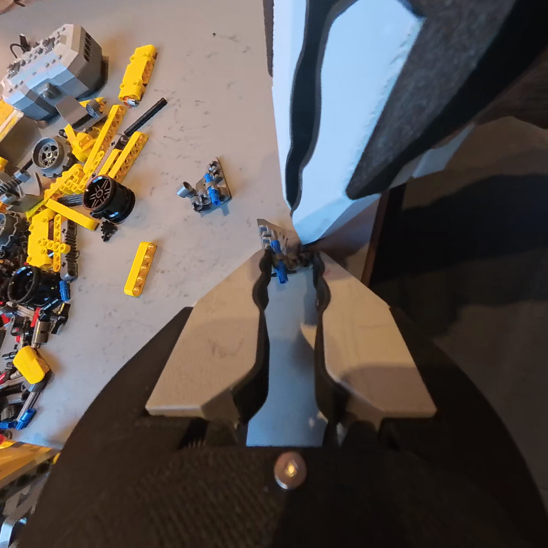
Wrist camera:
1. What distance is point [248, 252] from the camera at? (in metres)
0.174 metres
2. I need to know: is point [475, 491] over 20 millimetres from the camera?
yes
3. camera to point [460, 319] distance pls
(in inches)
7.3 inches
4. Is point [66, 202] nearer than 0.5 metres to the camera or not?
yes
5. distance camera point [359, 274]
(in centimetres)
14.2 centimetres
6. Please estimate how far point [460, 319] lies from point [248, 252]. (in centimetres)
15.8 centimetres
